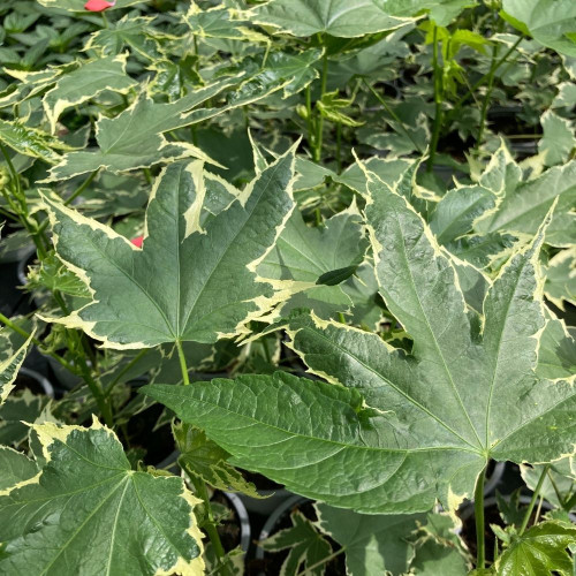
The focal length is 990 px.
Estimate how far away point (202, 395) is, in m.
0.401
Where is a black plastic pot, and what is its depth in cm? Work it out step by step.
Position in the image: (275, 522)
Opposite edges: (255, 555), (295, 494)
Size in the image = sqrt((295 - 255)^2 + (555 - 494)^2) = 73 px
Physical size: about 4.9 cm
Distance from the camera = focal length * physical size / size in the image = 990 * 4.9 / 73 = 66.5 cm
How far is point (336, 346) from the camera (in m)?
0.416
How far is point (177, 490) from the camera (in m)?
0.406
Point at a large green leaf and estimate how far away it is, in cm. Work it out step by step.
Position in the image: (177, 260)
Opposite edges: (58, 320), (293, 207)
Size in the image = sqrt((293 - 58)^2 + (320 - 207)^2) = 261 px
Physical size: about 11.8 cm
Distance from the camera = focal length * physical size / size in the image = 990 * 11.8 / 261 = 44.8 cm
